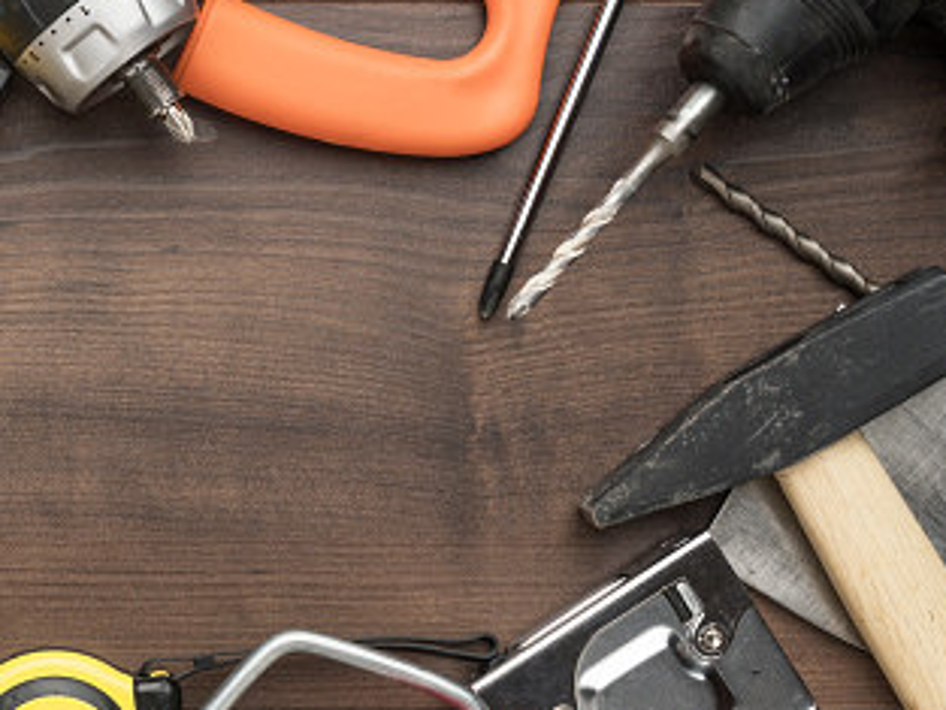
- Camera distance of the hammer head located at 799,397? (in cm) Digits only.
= 46.3
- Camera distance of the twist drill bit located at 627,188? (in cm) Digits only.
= 47.7
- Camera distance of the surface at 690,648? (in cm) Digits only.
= 46.9
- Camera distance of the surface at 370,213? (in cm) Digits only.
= 49.0
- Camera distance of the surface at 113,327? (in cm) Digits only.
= 48.6
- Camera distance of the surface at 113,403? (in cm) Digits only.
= 48.5
